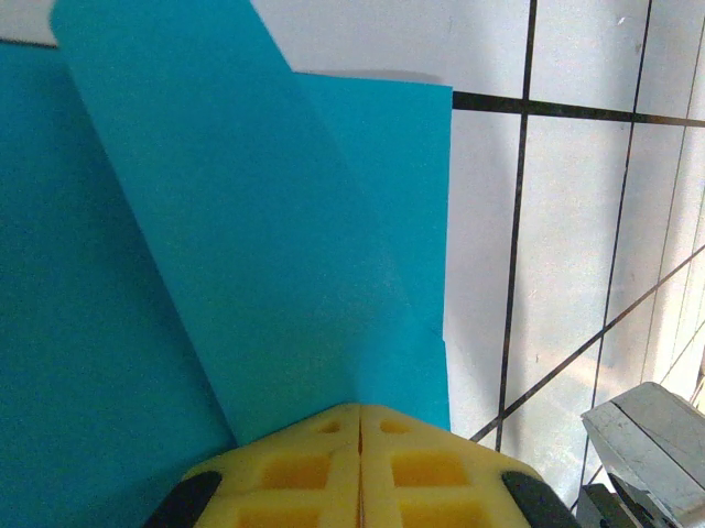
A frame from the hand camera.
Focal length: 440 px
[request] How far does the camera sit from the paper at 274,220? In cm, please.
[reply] 7.1 centimetres from the camera.
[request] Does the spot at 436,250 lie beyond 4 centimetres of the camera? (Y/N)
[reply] Y
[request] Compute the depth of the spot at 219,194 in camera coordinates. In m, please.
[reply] Maybe 0.064 metres.
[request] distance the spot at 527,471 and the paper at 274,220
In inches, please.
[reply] My estimate is 2.2 inches.
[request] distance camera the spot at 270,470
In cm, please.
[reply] About 7.0 centimetres from the camera.
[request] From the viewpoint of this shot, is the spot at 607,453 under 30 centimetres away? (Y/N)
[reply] Y
